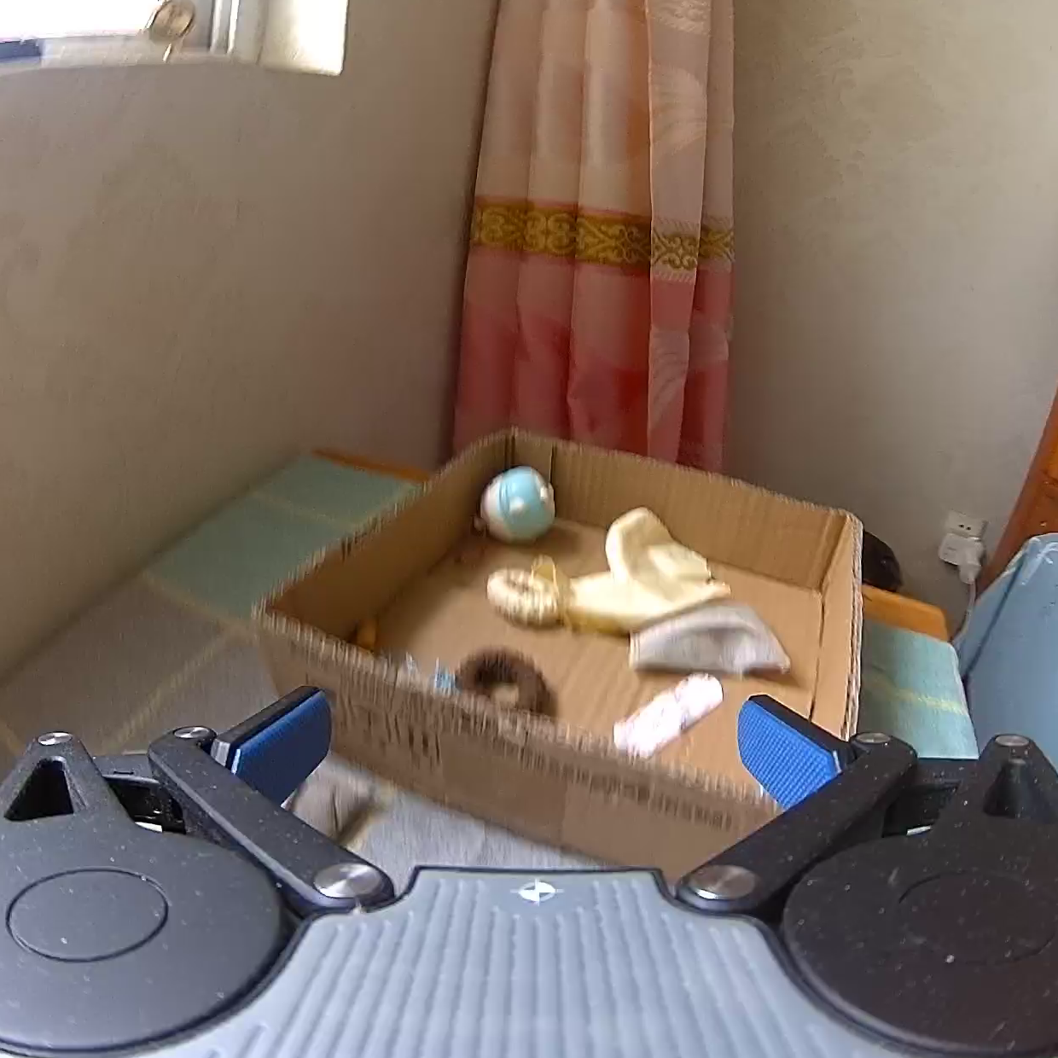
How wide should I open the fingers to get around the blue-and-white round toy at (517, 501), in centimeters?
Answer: approx. 4.8 cm
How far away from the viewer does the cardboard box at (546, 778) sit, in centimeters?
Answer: approx. 23.2 cm
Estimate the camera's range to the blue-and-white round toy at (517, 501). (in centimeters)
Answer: approx. 40.9 cm
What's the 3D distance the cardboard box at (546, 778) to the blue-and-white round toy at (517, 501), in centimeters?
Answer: approx. 21.4 cm
